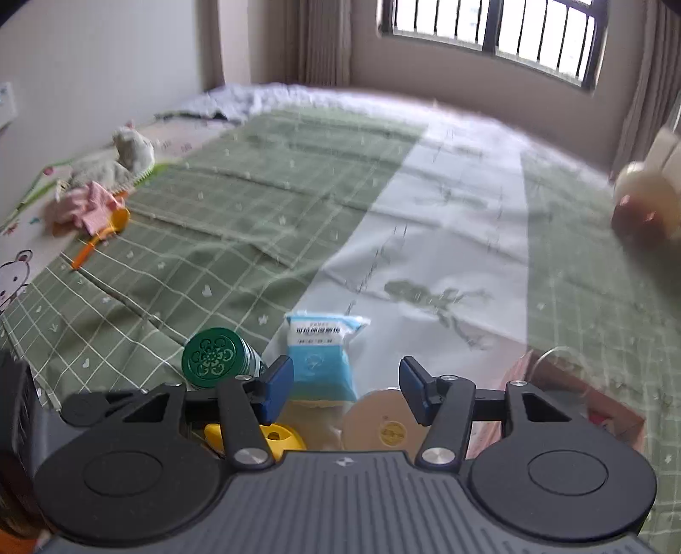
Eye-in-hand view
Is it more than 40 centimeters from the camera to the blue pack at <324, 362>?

nope

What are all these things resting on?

A bed with a patterned sheet

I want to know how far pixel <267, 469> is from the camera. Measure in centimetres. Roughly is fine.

around 5 centimeters

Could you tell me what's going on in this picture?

A robot's gripper is held over a bed with a green and white sheet, where a blue and white packet, a round green-topped item and various other things are lying about near a barred window.

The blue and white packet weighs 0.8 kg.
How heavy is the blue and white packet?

The blue and white packet weighs 0.8 kg.

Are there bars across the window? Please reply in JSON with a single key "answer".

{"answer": "yes"}

